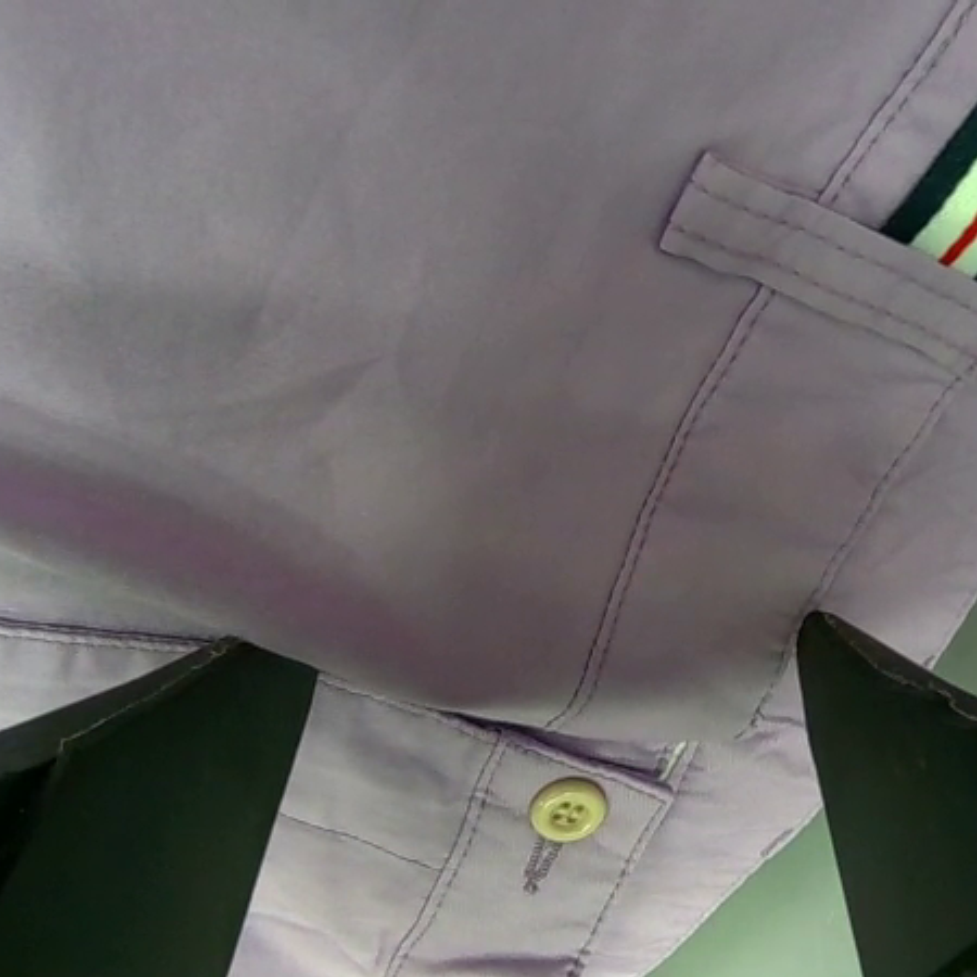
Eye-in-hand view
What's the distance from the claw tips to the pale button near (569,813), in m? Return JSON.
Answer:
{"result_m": 0.042}
